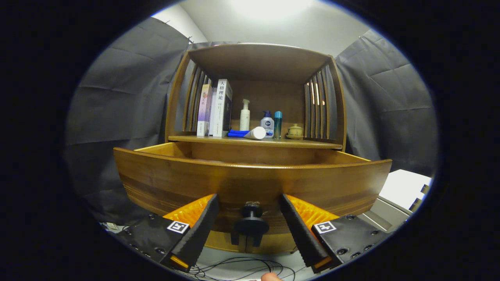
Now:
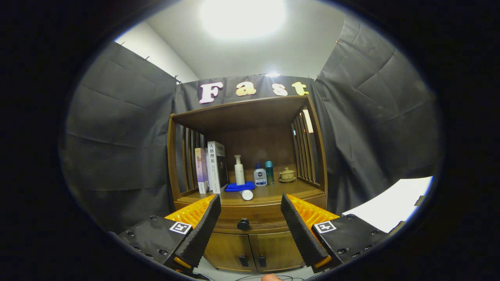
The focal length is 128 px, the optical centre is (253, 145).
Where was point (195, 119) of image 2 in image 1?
[211, 57]
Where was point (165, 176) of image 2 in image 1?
[159, 127]
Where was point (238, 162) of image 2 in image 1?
[245, 107]
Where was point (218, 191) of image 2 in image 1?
[219, 134]
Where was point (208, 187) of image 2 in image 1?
[208, 129]
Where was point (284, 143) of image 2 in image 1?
[295, 101]
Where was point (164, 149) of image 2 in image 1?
[164, 96]
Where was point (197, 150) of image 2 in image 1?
[205, 86]
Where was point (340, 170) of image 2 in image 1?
hidden
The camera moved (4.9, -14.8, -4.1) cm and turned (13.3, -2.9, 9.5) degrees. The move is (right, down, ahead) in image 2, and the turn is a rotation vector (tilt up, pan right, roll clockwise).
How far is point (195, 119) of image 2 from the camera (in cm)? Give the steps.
Same point in image 1: (211, 57)
Lens distortion: too large to triangulate
Depth ≈ 50.5 cm
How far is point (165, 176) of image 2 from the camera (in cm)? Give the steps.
Same point in image 1: (159, 127)
Lens distortion: too large to triangulate
Depth ≈ 81.3 cm
